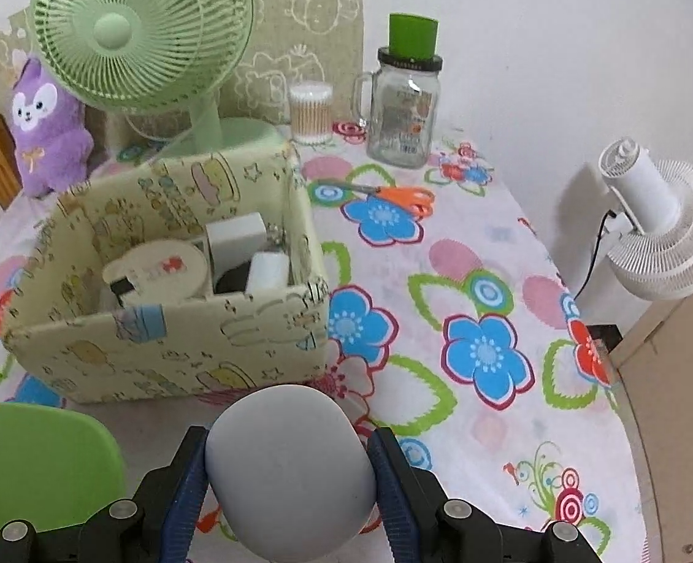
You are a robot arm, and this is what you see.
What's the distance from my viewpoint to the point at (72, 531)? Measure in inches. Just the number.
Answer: 2.1
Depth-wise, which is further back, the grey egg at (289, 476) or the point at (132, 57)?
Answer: point at (132, 57)
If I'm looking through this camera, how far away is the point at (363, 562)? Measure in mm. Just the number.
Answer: 176
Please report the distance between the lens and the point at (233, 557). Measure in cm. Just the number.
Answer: 17.0
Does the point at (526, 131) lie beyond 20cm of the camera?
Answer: yes
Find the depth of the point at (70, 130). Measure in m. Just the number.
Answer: 0.375
